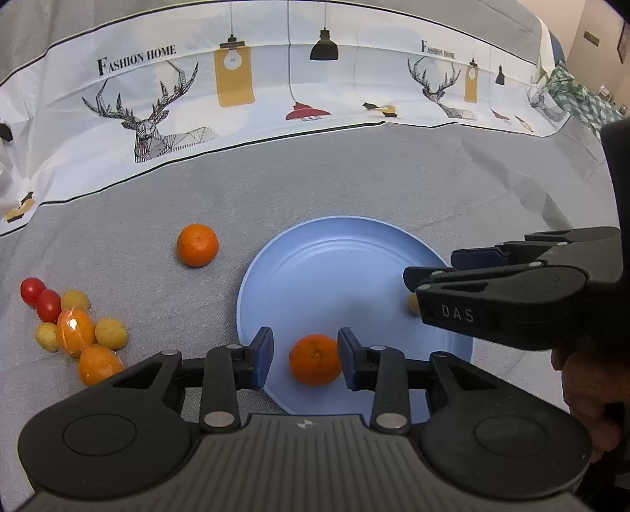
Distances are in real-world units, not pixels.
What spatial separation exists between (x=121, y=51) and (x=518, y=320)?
1.768 feet

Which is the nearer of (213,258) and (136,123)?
(213,258)

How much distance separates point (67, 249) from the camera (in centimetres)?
24.5

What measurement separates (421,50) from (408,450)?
72.1 centimetres

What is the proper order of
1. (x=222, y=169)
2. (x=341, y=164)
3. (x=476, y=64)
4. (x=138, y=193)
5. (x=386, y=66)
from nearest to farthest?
(x=138, y=193)
(x=222, y=169)
(x=341, y=164)
(x=386, y=66)
(x=476, y=64)

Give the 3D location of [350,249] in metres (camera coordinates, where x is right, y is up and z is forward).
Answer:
(0.042, 0.015, 0.287)

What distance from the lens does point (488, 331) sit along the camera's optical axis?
104mm

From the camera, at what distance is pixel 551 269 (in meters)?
0.11

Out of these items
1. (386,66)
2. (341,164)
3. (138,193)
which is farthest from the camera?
(386,66)

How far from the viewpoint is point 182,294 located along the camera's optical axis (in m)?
0.25

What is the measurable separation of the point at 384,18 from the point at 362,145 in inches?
12.73

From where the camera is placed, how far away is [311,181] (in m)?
0.35

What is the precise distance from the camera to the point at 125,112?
36.4cm

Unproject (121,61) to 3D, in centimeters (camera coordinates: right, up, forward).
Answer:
(-28.6, 31.2, 30.1)

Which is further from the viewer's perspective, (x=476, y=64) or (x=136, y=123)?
(x=476, y=64)

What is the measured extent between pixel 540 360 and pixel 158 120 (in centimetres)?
62.3

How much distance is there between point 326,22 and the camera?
39.7 cm

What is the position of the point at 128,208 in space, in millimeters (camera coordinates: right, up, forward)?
(-209, 65, 292)

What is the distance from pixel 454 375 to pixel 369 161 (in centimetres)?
35.7

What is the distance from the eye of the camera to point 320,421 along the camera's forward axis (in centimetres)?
6.1

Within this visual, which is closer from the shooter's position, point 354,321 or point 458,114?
point 354,321

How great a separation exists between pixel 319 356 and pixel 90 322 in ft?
0.62

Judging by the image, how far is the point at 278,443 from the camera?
0.175 ft
